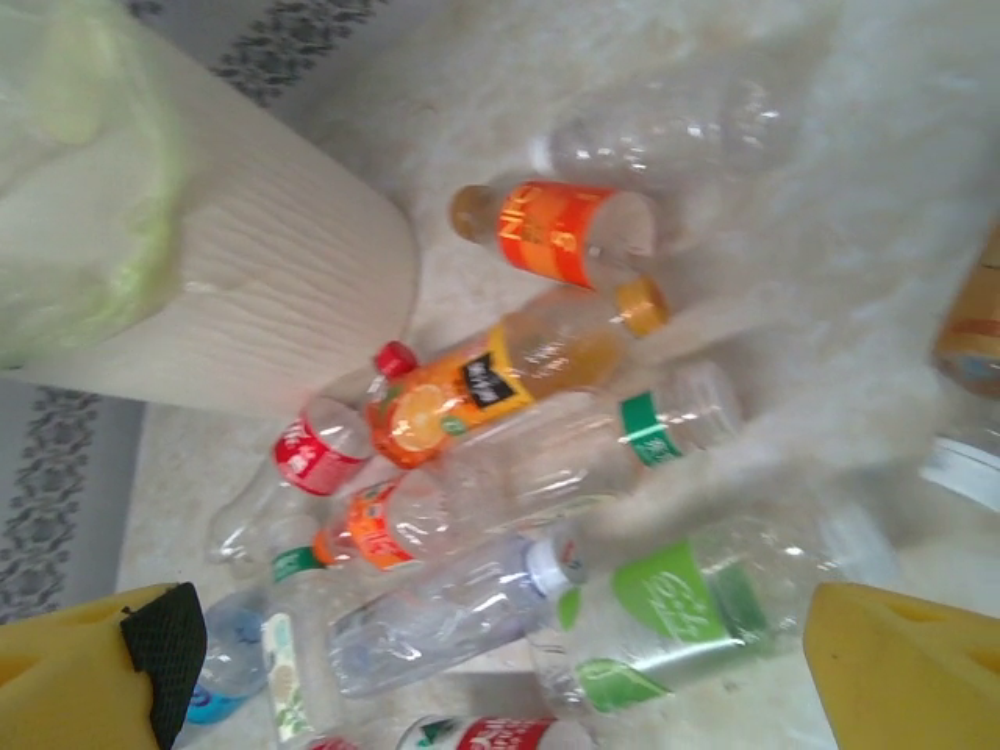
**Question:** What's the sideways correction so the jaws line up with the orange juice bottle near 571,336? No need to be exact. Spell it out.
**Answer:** right four centimetres

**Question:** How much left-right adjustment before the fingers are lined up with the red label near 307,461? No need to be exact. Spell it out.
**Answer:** left fourteen centimetres

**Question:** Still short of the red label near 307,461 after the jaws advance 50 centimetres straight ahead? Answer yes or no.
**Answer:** no

